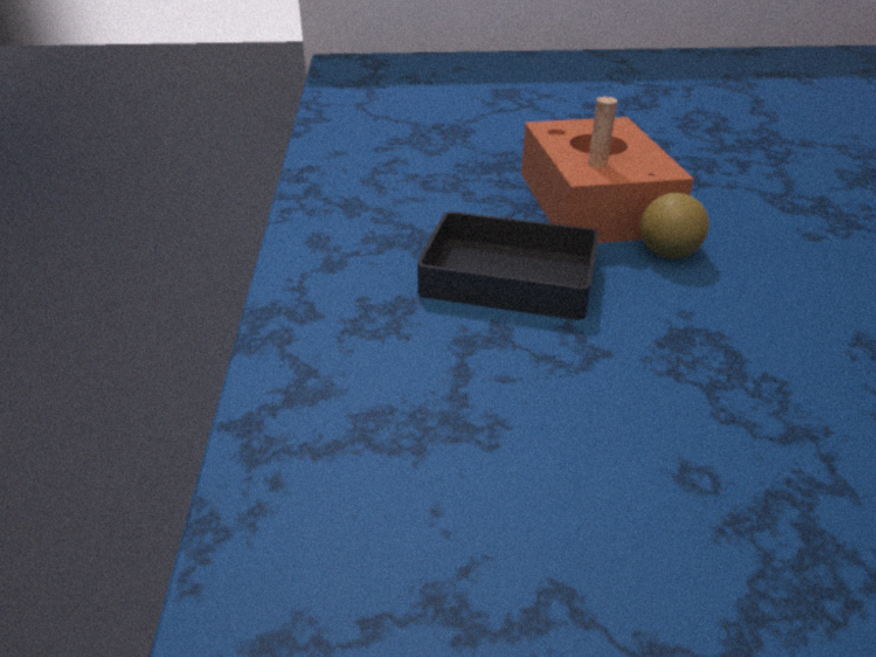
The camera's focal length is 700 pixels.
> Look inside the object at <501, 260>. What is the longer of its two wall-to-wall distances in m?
0.099 metres
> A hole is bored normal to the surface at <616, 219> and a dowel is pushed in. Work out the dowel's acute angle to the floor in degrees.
0°
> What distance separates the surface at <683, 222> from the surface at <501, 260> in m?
0.117 metres
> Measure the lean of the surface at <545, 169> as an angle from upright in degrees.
0°
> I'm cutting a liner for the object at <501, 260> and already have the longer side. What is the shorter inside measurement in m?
0.070 metres
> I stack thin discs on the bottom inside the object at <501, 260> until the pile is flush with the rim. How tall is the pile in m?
0.020 metres
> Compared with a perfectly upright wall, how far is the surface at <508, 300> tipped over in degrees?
0°
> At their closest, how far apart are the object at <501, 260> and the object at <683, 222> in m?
0.032 metres
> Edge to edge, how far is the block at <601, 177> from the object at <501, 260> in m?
0.012 metres
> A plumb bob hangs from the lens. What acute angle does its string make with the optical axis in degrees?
54°
